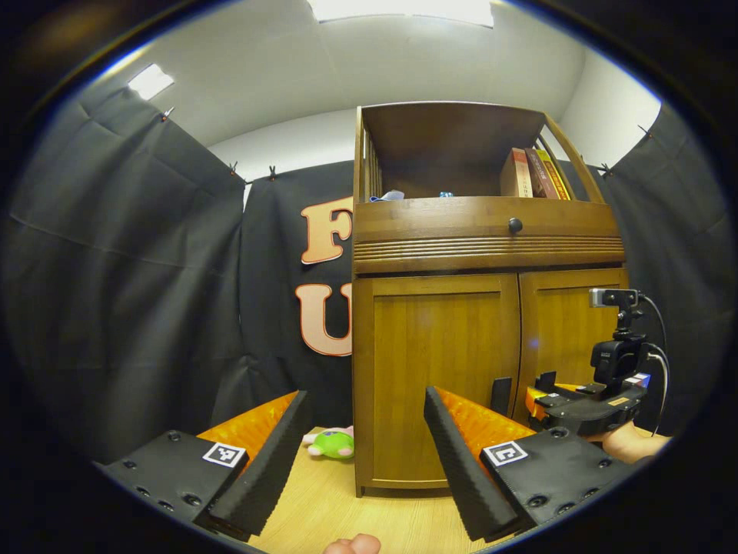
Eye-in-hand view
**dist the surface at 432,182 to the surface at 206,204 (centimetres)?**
93.6 centimetres

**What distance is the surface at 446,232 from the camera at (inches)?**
15.8 inches

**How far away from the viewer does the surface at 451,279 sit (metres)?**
0.383 metres

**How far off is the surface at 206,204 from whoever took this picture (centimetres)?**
84.5 centimetres

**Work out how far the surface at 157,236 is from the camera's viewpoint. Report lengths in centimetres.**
59.3 centimetres

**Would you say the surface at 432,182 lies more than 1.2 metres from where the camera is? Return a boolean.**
False

